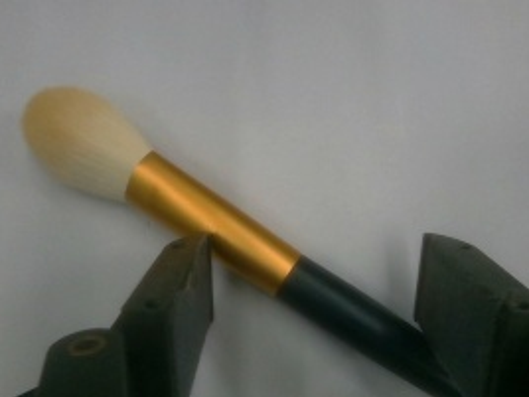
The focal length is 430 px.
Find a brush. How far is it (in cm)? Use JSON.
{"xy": [93, 153], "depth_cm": 10.5}
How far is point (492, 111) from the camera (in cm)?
12.7
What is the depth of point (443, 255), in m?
0.081
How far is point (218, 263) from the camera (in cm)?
11.4
